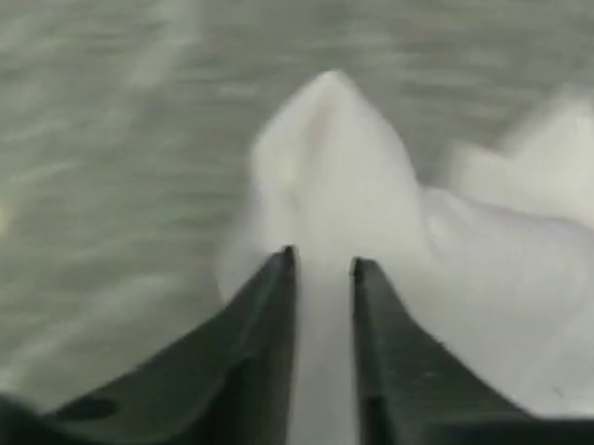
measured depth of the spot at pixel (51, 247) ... 372 millimetres
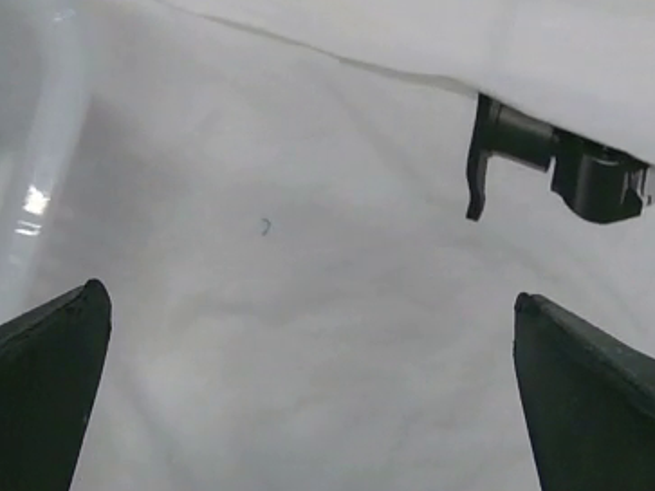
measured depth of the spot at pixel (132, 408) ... 295 millimetres
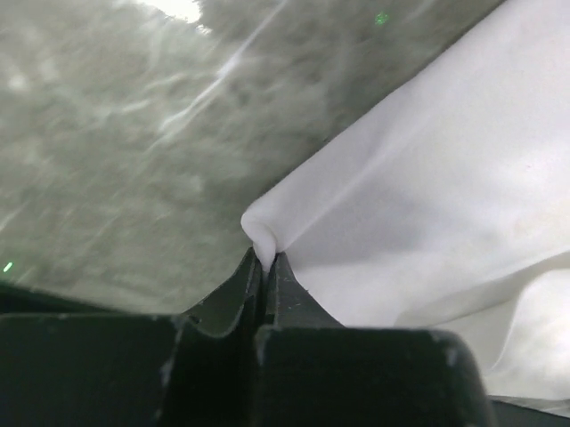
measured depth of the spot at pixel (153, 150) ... 126 millimetres
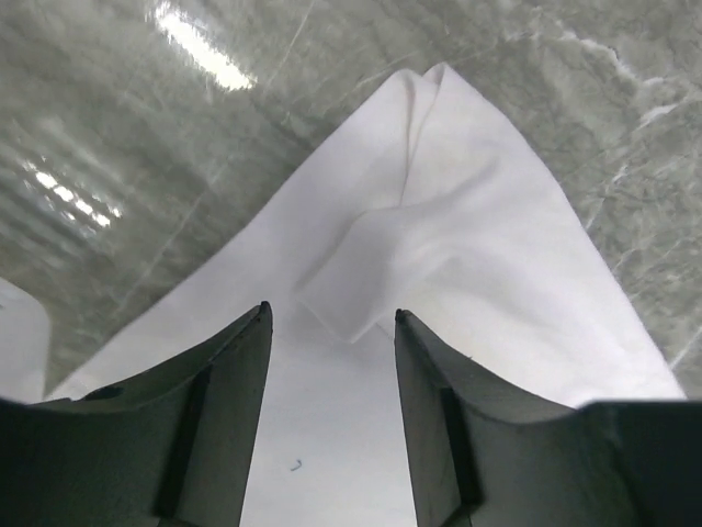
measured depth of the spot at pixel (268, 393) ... 212 millimetres
